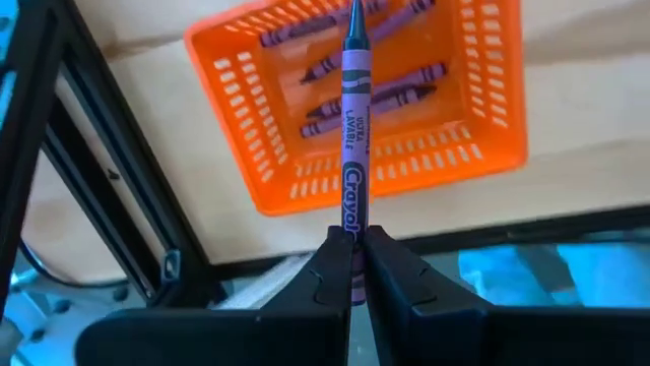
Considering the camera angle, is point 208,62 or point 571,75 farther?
point 571,75

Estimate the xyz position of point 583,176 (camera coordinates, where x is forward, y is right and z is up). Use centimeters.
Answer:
(23.3, 18.4, 0.7)

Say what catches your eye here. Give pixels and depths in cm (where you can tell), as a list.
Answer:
- purple crayon (354, 133): 9.6 cm
- orange mesh basket (477, 113)

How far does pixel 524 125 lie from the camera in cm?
16.2

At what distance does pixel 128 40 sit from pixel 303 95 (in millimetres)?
125

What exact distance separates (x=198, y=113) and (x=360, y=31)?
0.182m

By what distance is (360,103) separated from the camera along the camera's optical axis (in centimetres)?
9.4

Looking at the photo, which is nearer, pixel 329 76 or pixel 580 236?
pixel 329 76

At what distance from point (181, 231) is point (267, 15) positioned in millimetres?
195

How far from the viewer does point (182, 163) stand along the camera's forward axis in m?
0.263

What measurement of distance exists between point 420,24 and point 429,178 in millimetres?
93

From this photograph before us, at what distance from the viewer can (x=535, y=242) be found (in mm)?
259

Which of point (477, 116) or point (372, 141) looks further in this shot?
point (372, 141)

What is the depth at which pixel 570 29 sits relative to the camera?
0.192 m

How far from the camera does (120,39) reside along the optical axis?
0.730 feet

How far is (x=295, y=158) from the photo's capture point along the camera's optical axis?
0.239 m

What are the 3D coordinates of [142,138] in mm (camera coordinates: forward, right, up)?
(252, -142, 36)

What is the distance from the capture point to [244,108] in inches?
7.90
